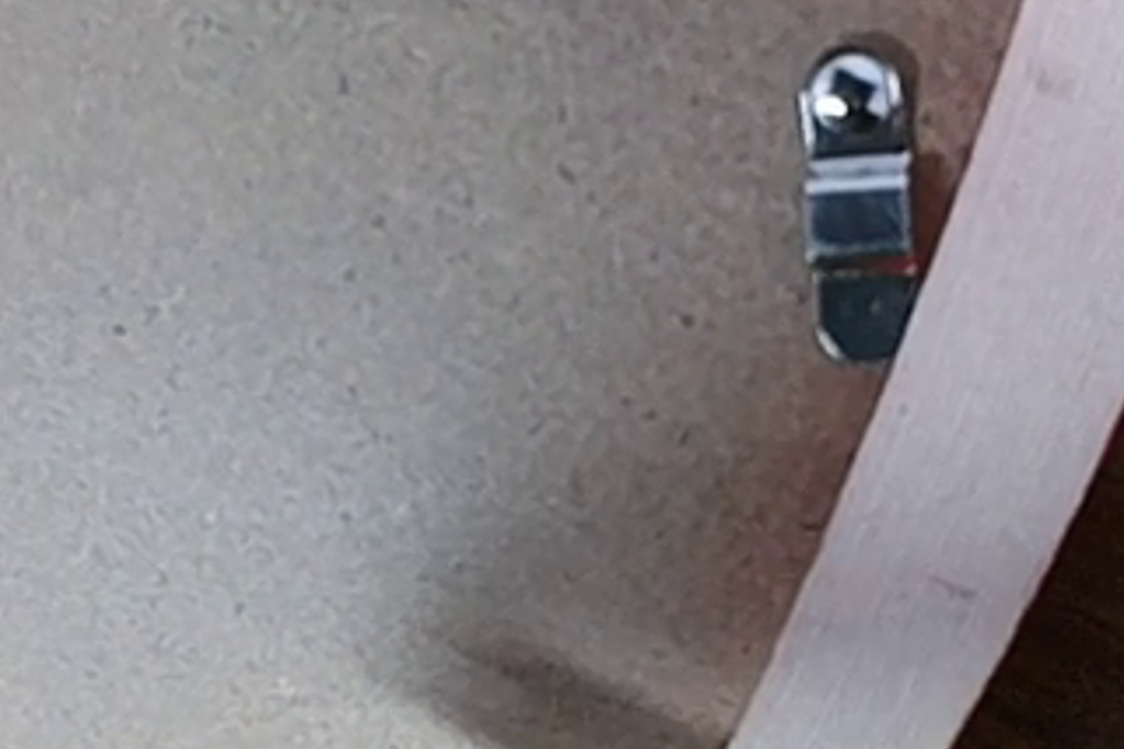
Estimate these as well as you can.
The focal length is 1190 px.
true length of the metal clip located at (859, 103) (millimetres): 25
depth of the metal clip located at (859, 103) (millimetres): 89
